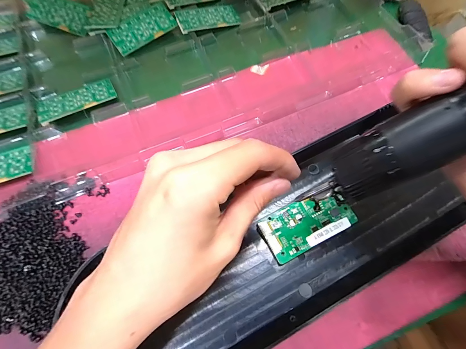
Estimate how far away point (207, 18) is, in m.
0.39
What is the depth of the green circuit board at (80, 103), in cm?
33.3
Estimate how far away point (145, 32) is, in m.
0.38
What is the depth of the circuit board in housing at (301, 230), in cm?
26.9
